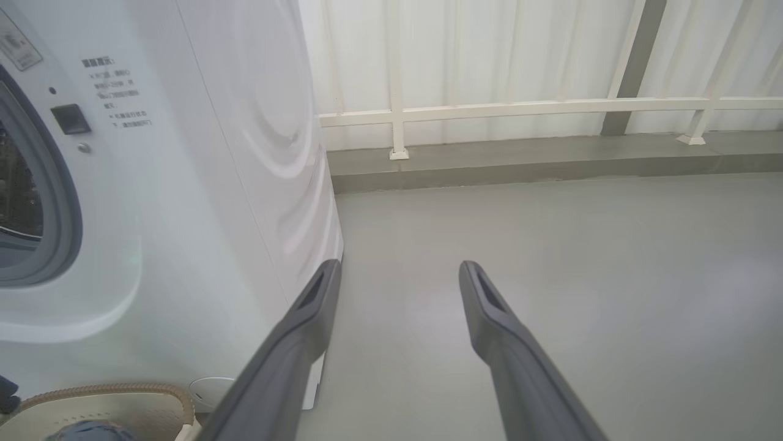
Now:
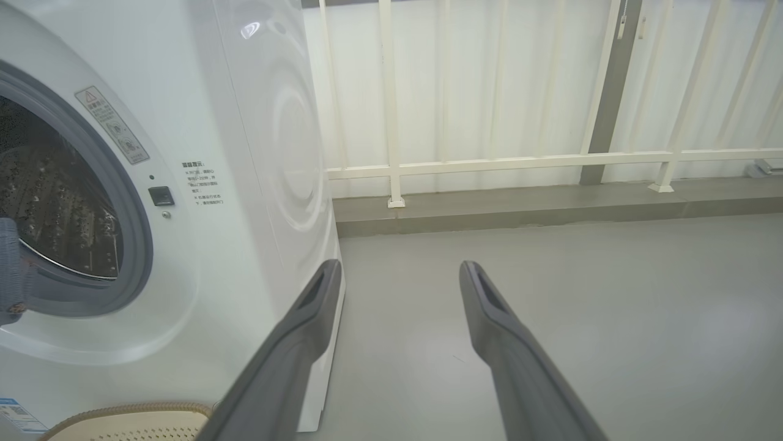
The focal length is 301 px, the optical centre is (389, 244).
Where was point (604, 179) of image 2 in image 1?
[628, 129]
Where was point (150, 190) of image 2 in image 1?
[54, 110]
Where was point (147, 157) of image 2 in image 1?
[39, 58]
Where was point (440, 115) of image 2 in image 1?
[450, 49]
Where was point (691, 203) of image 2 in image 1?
[724, 157]
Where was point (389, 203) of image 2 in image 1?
[391, 155]
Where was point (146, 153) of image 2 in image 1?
[37, 52]
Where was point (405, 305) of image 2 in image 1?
[409, 267]
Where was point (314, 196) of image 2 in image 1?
[300, 136]
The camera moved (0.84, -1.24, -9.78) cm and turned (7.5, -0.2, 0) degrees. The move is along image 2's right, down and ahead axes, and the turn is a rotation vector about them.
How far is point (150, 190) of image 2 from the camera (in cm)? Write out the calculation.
In image 1: (54, 110)
Lens distortion: too large to triangulate
Depth ≈ 32.5 cm
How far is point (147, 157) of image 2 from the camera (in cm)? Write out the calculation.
In image 1: (39, 58)
Lens distortion: too large to triangulate
Depth ≈ 30.9 cm
